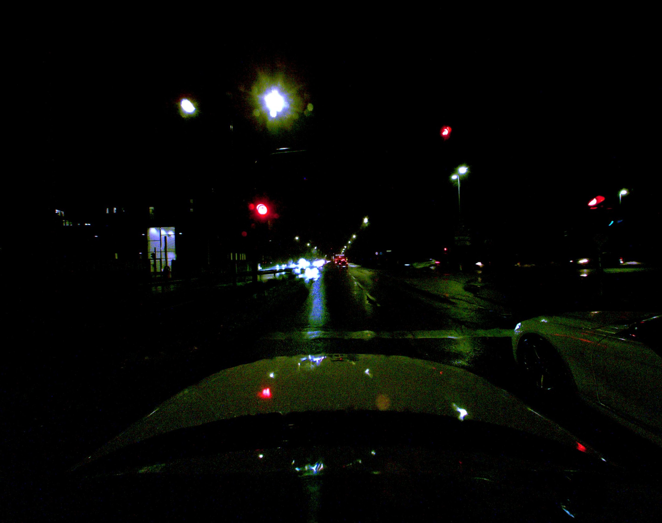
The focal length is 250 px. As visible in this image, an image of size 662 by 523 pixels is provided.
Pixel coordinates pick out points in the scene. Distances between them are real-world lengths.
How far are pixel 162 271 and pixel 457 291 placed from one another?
37.6 metres

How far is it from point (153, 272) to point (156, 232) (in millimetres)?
4568

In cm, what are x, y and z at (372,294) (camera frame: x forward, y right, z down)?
(1100, 163, 153)

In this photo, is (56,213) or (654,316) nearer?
(654,316)

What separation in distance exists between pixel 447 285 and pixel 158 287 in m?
14.4

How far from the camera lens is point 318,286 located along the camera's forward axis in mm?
14776

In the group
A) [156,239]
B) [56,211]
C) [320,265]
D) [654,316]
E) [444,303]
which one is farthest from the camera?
[320,265]

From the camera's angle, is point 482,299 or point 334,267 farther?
point 334,267

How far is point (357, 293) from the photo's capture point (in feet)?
38.4

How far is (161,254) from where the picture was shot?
2825cm

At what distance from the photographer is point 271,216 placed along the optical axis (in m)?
8.88

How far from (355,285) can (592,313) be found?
41.5 ft

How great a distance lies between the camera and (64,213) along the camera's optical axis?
2716 mm

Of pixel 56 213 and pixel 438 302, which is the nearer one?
pixel 56 213

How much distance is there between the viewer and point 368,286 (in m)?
14.2

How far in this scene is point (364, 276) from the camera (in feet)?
72.7

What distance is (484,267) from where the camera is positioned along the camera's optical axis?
90.5ft

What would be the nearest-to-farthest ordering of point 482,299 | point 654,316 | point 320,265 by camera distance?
point 654,316
point 482,299
point 320,265

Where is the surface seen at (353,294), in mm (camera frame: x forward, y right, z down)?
(11211, 827, 1553)

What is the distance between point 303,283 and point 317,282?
278 cm

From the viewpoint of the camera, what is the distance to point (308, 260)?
50.4 metres

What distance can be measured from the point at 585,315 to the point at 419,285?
474 inches

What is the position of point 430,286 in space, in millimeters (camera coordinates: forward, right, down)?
(13598, 5231, 1439)
